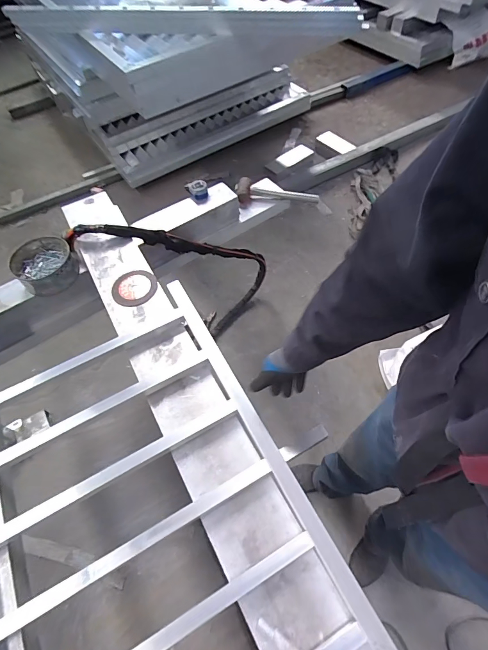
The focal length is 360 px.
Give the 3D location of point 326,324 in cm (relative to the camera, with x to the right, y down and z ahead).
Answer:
(12.2, -0.1, 53.1)

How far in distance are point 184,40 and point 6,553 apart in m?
2.152

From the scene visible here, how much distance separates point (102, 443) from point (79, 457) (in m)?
0.087

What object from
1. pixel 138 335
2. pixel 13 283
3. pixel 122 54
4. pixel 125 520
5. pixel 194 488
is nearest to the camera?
pixel 194 488

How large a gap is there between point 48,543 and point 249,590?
958 mm

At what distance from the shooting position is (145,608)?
1.115 metres

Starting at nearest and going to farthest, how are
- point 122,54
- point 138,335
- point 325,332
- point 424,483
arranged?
point 424,483
point 325,332
point 138,335
point 122,54

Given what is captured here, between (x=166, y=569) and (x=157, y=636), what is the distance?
69.6 cm

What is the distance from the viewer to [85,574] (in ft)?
1.865

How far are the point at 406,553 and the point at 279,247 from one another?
1.440 metres

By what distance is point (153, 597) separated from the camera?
1.124 metres

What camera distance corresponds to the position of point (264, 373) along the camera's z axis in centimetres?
63.7

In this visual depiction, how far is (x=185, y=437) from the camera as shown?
0.710 m

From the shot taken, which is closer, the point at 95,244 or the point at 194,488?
the point at 194,488

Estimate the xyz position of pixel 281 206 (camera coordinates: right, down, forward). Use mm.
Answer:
(143, -453, 1363)

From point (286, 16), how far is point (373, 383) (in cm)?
165.9

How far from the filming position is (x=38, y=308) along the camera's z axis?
1.078 meters

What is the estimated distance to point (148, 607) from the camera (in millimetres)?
1116

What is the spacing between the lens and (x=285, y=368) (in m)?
0.601

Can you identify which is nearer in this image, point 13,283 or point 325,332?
point 325,332

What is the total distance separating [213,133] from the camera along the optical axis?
8.435ft

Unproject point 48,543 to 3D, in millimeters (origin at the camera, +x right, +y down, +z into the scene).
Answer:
(-645, 723, 1183)

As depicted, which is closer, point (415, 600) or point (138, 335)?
point (138, 335)
